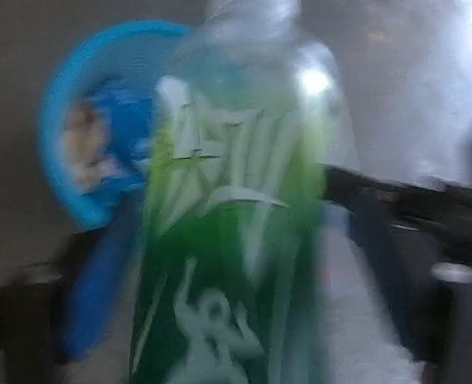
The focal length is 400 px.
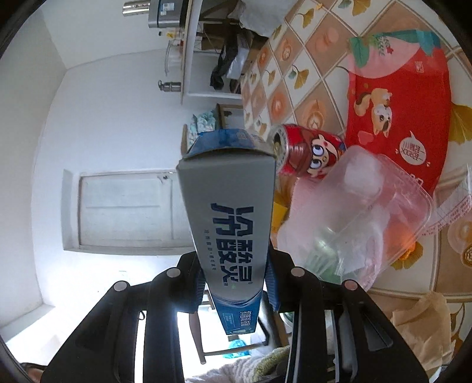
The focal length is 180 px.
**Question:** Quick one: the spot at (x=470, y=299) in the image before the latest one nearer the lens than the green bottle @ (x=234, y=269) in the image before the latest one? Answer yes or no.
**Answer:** yes

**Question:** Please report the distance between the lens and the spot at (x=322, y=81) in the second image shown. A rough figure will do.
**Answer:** 8 inches

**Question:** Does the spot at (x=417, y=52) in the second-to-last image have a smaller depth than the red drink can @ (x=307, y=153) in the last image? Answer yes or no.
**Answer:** no

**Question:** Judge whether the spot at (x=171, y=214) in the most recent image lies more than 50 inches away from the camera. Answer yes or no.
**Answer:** yes

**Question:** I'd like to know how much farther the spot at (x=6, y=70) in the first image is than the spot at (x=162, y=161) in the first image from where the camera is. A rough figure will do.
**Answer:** 16 inches

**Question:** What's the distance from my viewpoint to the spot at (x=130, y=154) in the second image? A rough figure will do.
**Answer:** 66 inches

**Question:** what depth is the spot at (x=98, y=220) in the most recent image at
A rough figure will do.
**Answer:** 62 inches

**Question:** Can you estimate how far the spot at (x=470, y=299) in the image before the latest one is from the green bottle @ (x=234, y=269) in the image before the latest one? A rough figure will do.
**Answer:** 2 inches

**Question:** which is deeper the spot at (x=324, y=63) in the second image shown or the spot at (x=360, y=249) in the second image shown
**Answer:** the spot at (x=324, y=63) in the second image shown

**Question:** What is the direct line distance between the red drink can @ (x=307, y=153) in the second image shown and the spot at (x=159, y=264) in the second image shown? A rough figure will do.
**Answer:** 69 inches

